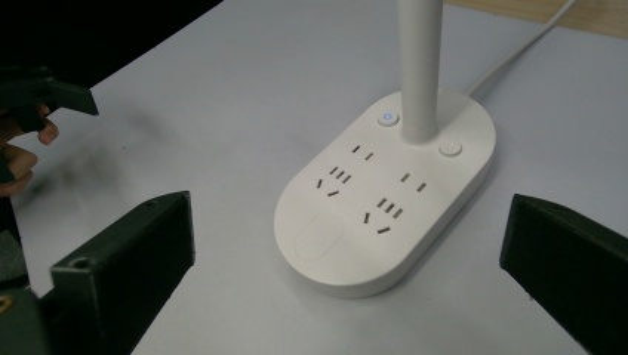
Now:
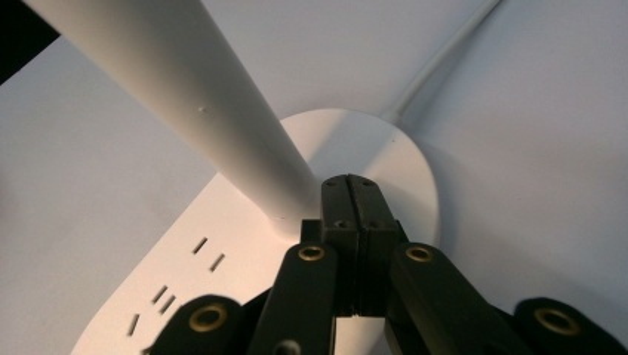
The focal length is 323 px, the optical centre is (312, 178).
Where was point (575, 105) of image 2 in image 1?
[573, 103]
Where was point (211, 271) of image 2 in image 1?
[366, 160]
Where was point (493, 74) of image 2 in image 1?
[527, 83]
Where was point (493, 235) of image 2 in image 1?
[520, 163]
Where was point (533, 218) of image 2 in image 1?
[543, 156]
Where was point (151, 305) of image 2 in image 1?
[329, 175]
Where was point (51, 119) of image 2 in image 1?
[194, 81]
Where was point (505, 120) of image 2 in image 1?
[532, 107]
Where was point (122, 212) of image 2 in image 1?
[270, 142]
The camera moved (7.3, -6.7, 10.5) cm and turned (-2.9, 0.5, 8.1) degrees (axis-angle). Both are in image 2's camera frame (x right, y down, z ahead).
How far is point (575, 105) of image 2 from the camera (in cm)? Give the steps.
In image 1: (573, 103)
Lens distortion: small
Corrected for the turn = (573, 103) rotated by (2.9, -0.5, -8.1) degrees = (558, 50)
Shift in y = 50 − 105 = -55 px
Pixels from centre = 50 − 178 = -128 px
Depth = (focal length × move down − pixels from centre × move ahead) ÷ shift = (323 × (-6.7) − (-128) × 10.5) ÷ (-55) = (-2164.1 − (-1344)) ÷ (-55) = -820.1 ÷ (-55) = 14.9 cm
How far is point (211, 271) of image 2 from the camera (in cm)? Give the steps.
In image 1: (366, 160)
Lens distortion: small
Corrected for the turn = (366, 160) rotated by (2.9, -0.5, -8.1) degrees = (359, 136)
Shift in x = 359 − 211 = 148 px
Pixels from centre = 359 − 312 = 47 px
Depth = (focal length × move right − pixels from centre × move ahead) ÷ shift = (323 × 7.3 − 47 × 10.5) ÷ 148 = (2357.9 − 493.5) ÷ 148 = 1864.4 ÷ 148 = 12.6 cm
